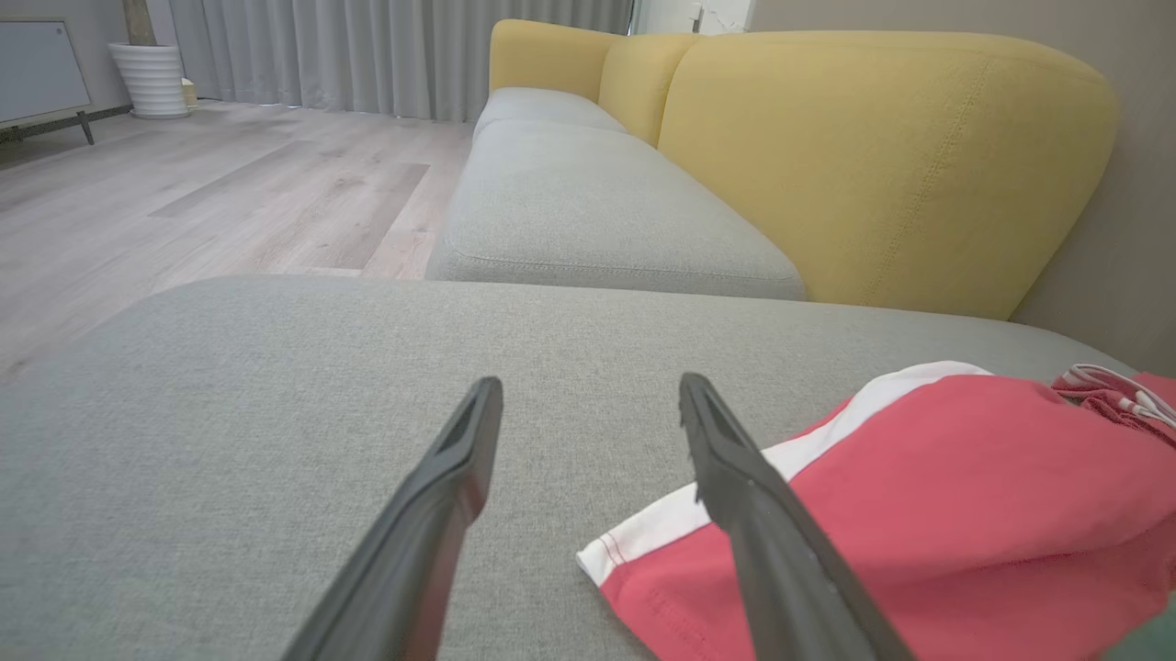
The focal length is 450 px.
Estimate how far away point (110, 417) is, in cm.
24.4
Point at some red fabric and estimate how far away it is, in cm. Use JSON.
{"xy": [989, 501], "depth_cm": 18.2}
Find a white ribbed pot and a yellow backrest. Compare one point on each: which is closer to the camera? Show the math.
White ribbed pot: pixel (149, 62), depth ≈ 229.6 cm
Yellow backrest: pixel (904, 148), depth ≈ 58.1 cm
Compare the depths: 58.1 < 229.6
Answer: yellow backrest
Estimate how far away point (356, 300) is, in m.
0.38
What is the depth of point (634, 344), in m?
0.36
